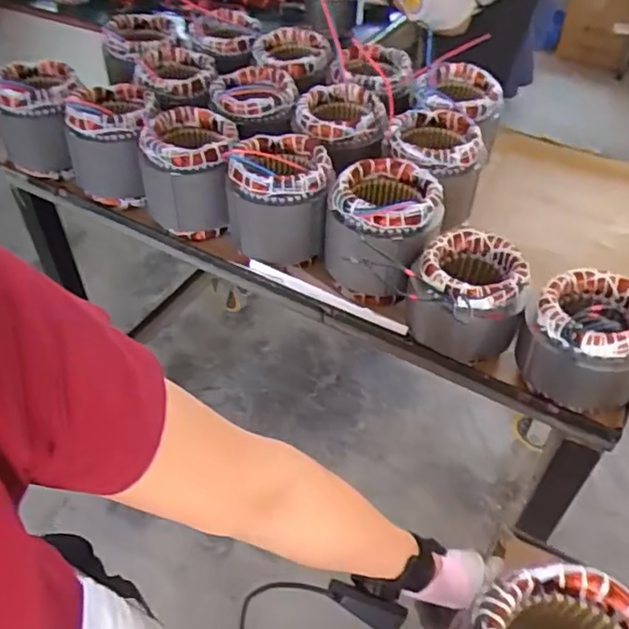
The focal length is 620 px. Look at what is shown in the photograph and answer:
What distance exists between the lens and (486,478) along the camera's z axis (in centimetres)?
156.9

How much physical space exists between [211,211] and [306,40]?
1.293 ft

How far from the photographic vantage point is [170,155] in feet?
2.781

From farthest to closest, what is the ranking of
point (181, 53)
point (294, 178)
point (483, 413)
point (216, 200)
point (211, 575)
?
point (483, 413)
point (211, 575)
point (181, 53)
point (216, 200)
point (294, 178)

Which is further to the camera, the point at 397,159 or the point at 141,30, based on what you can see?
the point at 141,30

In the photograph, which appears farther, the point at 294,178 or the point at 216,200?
the point at 216,200

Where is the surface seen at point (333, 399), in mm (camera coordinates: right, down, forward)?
(52, 233, 1696)

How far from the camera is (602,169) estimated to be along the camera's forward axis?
108.5 centimetres

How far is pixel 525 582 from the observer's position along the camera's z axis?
1.532 ft

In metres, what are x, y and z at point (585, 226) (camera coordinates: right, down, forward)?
(0.443, -0.144, 1.009)

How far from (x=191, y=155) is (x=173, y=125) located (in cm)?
11.1

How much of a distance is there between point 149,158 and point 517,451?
114.2 centimetres

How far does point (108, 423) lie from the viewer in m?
0.281

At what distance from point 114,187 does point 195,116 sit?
0.556 ft

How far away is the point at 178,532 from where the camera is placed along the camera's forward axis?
1403 millimetres

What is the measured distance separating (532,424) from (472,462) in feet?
0.606

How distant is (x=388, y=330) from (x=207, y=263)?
0.959ft

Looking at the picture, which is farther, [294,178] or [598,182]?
[598,182]

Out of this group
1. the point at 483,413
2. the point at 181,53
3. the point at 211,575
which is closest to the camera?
the point at 181,53

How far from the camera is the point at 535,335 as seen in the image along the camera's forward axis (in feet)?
2.350

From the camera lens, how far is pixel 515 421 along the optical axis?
1.536 m

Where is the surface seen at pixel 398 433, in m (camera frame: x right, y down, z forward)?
(0.226, 0.322, 1.666)

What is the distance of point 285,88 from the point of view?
975 millimetres
